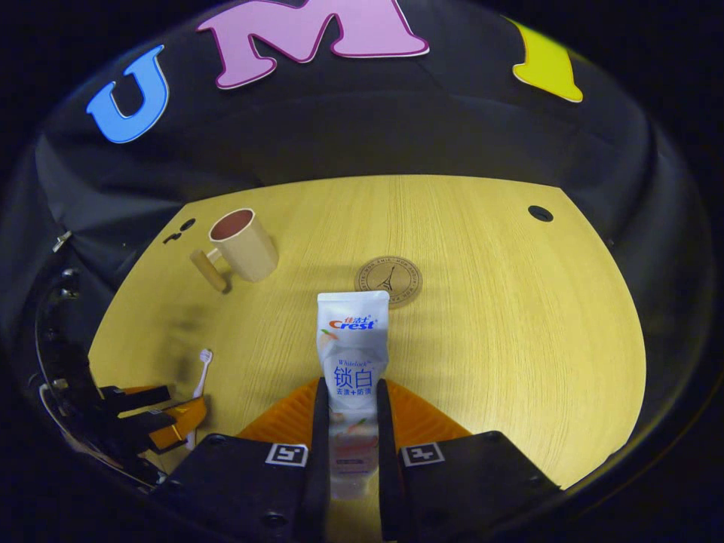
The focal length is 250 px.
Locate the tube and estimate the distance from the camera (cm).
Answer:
(351,354), 12.4 cm

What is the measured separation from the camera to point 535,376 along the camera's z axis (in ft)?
0.66

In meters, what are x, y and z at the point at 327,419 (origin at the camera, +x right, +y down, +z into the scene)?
(-0.015, 0.077, 0.092)

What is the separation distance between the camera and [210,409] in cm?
21.3

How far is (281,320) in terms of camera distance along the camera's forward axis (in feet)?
0.99

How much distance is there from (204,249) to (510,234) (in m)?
0.60

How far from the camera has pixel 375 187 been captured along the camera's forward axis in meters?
0.51

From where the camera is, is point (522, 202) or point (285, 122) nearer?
point (285, 122)

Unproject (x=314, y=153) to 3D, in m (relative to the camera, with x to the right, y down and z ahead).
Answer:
(-0.097, -0.286, 0.456)

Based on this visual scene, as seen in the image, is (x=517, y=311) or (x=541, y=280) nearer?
(x=517, y=311)

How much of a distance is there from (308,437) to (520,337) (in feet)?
0.89

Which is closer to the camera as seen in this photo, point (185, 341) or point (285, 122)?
point (185, 341)

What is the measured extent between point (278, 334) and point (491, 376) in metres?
0.26

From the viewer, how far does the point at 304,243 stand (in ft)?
1.33

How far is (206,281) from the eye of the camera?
36.8 cm

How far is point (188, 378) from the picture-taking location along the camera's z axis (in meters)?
0.24

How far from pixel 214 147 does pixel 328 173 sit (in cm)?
28.1

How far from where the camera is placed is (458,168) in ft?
1.51

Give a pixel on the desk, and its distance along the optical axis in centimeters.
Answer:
(507,317), 26.2 centimeters

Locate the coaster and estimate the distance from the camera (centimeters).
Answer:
(388, 280), 32.9 centimeters
